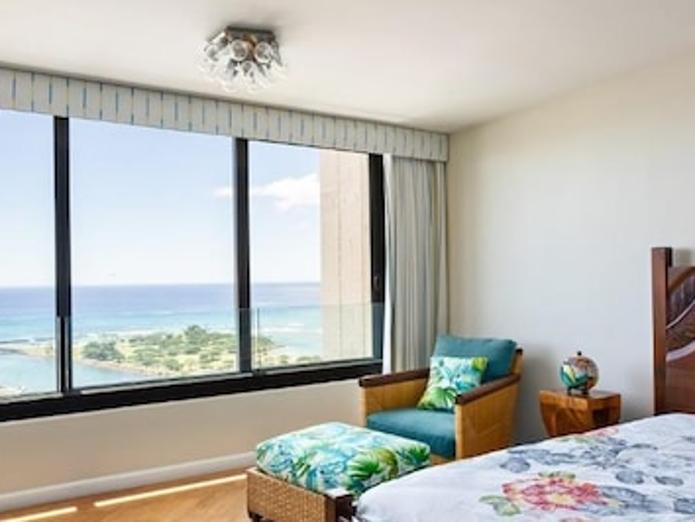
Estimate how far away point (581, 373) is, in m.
3.22
